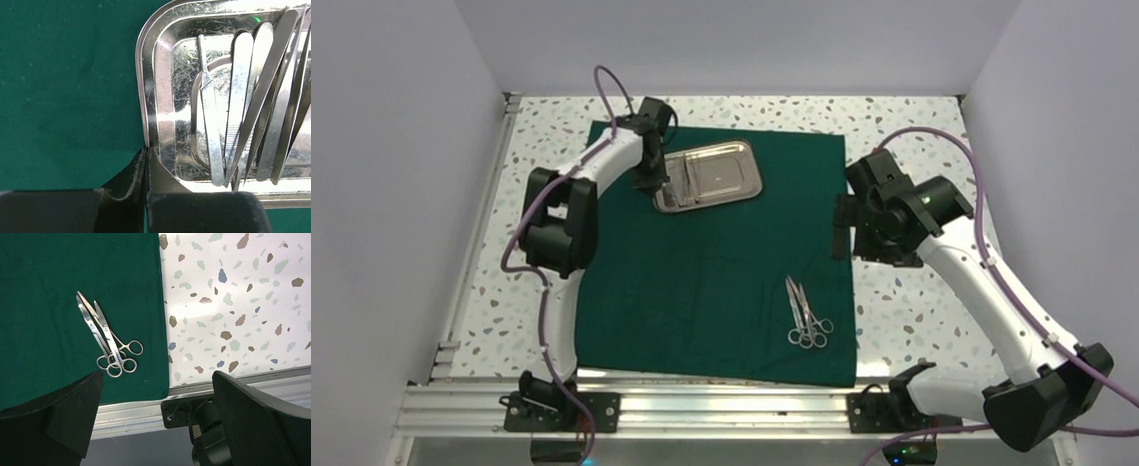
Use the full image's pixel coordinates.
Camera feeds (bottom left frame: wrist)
Tell me the sideways distance I'd have to cover to line up with the scissors at <111, 345>.
A) 8.0 cm right
B) 8.0 cm left
B
